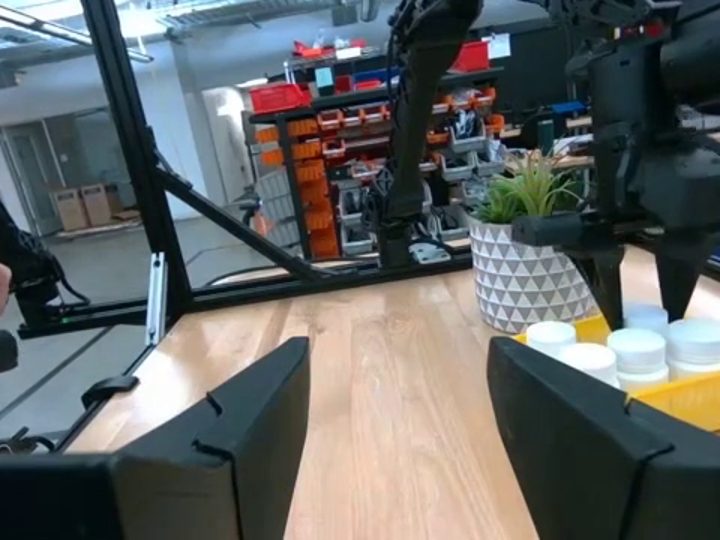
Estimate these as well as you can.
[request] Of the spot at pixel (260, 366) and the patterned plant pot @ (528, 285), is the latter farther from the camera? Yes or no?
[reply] yes
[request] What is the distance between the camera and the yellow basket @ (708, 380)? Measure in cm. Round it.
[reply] 31 centimetres
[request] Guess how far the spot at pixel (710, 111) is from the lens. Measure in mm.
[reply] 310 millimetres
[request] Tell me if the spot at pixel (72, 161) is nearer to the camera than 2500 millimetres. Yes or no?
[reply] no
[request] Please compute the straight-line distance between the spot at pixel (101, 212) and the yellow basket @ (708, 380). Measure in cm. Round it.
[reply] 550 centimetres
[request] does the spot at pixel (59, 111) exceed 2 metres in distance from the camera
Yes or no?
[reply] yes
